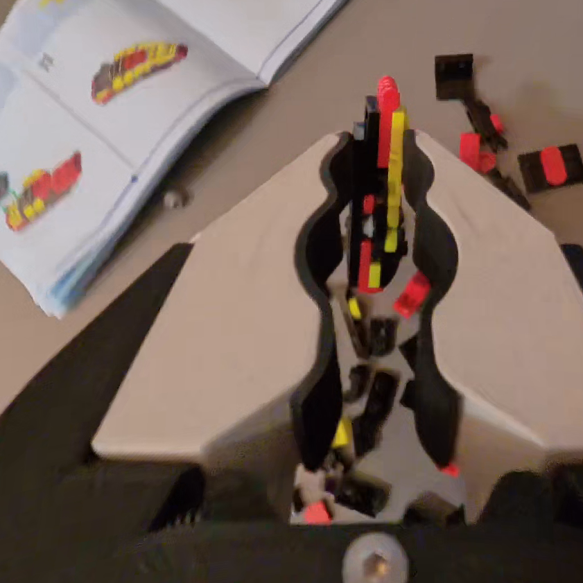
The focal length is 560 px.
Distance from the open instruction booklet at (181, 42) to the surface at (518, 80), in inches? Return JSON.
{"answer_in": 6}
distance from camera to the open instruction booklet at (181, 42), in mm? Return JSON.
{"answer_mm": 235}
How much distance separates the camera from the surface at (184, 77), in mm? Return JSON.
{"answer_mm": 225}
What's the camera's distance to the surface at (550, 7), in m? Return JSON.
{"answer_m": 0.21}
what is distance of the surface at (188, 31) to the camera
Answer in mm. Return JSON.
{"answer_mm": 244}
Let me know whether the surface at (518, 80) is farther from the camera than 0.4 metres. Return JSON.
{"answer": false}
